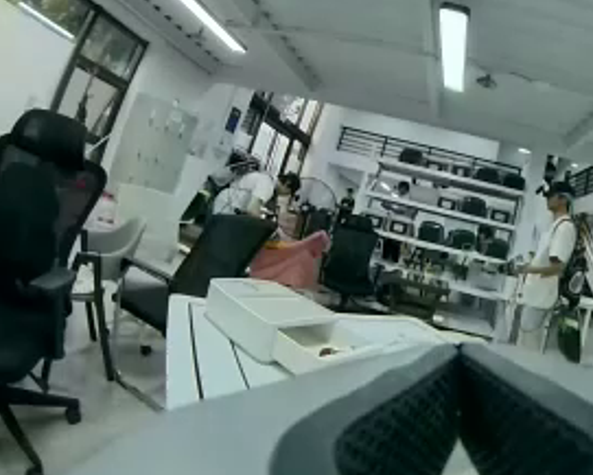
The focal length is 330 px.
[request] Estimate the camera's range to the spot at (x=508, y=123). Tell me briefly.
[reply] 3.45 m, roughly.
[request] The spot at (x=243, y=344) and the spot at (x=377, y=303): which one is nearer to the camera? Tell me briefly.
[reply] The spot at (x=243, y=344), by the look of it.
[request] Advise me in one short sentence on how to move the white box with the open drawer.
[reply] Close the drawer first so nothing falls out, then lift the box from underneath and keep it level.
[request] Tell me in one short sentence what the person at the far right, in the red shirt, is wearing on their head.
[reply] The person at the far right wears a dark cap, but their shirt is white, not red.
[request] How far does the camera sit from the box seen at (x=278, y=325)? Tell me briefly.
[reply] Close to 0.67 m.
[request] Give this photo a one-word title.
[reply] Workspace
